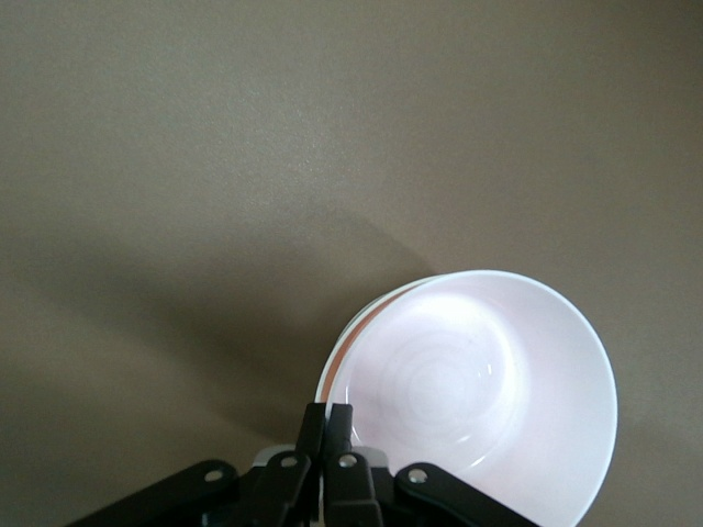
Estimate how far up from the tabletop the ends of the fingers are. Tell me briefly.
I'd estimate 5.8 centimetres.
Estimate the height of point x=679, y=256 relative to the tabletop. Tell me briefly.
It's 0.0 centimetres up.
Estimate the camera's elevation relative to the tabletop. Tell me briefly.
The camera is at 21.3 centimetres.
